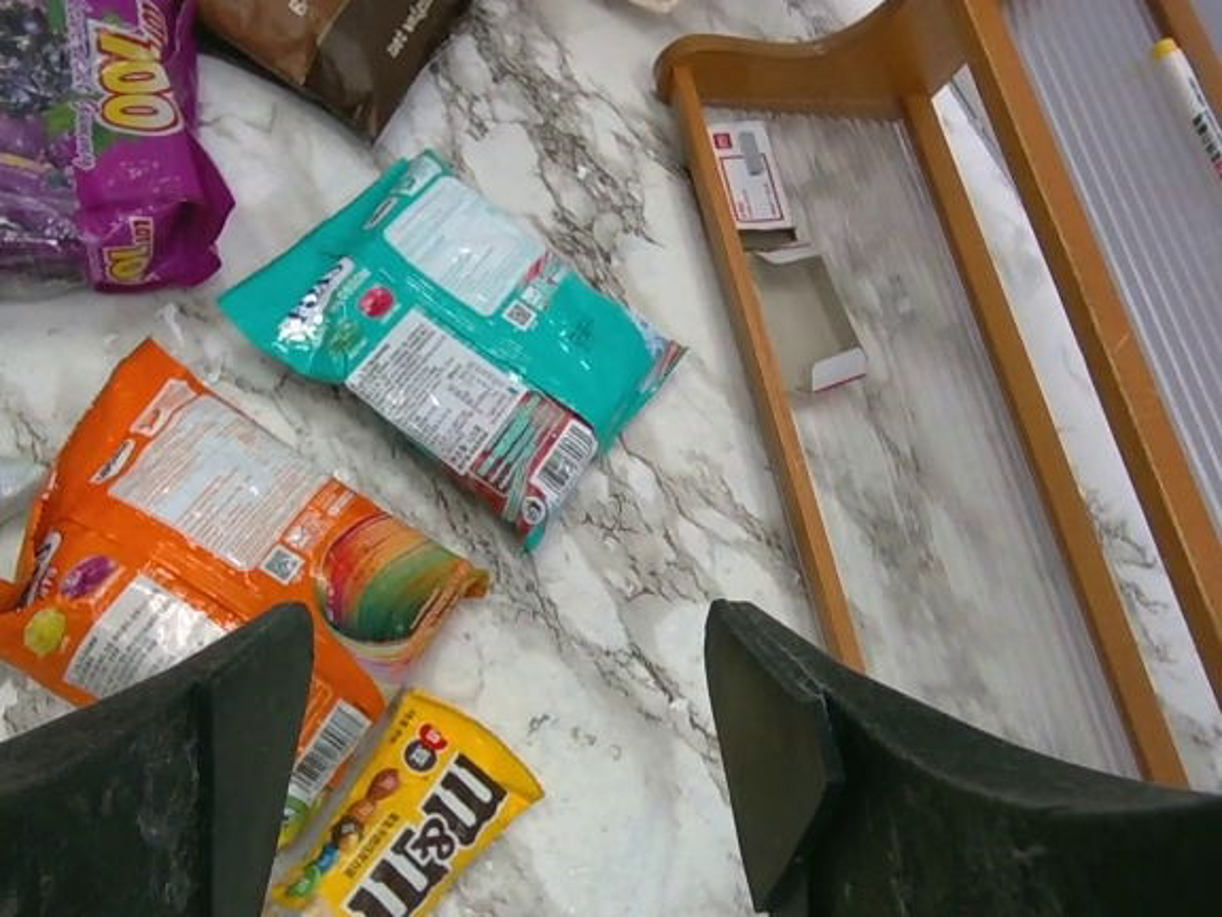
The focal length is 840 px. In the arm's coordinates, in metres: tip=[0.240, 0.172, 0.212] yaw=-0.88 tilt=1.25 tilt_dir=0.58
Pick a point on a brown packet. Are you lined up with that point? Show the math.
Brown packet: pixel (353, 54)
Going straight down, the gripper lands at: (378, 721)
Offset right in the image ≈ -0.030 m
Offset up in the image ≈ 0.296 m
Image right, in the arm's axes = (cos(yaw), sin(yaw)) = (cos(-0.88), sin(-0.88)) = (0.637, -0.771)
Image up, in the arm's axes = (-sin(yaw), cos(yaw)) = (0.771, 0.637)
Move = offset right × image right + offset up × image up = -0.030 × (0.637, -0.771) + 0.296 × (0.771, 0.637) = (0.209, 0.212) m
New position = tip + move = (0.240, 0.172) + (0.209, 0.212) = (0.449, 0.384) m
Length of the move = √(0.209² + 0.212²) = 0.298 m
Lined up (within 0.02 m)? 0.298 ≥ 0.02, so no
